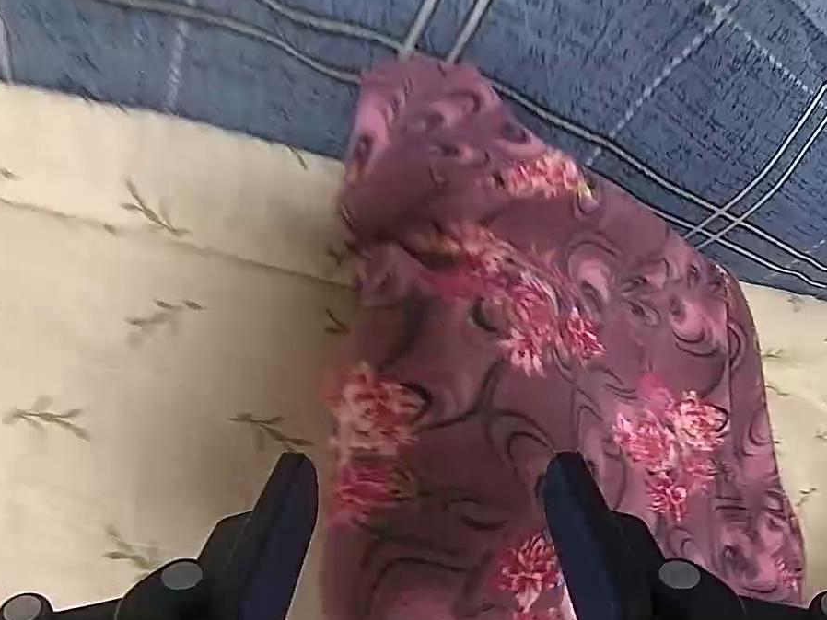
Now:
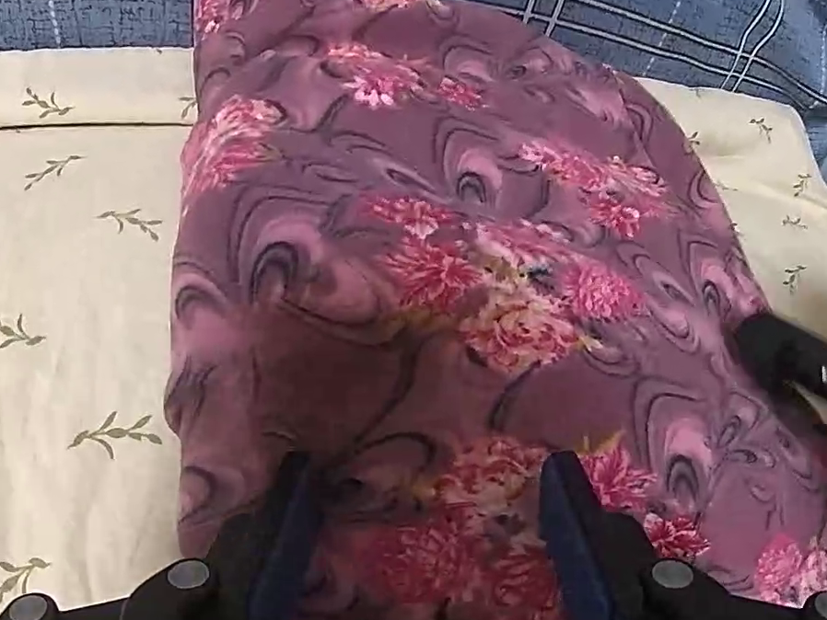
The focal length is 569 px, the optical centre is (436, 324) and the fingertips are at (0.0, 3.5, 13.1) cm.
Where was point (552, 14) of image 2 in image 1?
[717, 232]
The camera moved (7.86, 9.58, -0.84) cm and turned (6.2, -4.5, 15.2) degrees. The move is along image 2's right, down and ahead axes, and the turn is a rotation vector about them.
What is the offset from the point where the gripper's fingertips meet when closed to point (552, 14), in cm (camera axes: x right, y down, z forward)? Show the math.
Same point in image 1: (717, 232)
Lens distortion: too large to triangulate
Estimated depth ≈ 23.6 cm
Right of the camera ≈ 5.5 cm
Down from the camera ≈ -14.7 cm
Offset = (right, down, depth) - fingertips = (5.5, -14.7, 23.6) - (0.0, 3.5, 13.1) = (5.5, -18.2, 10.5) cm
Between the fingers? no
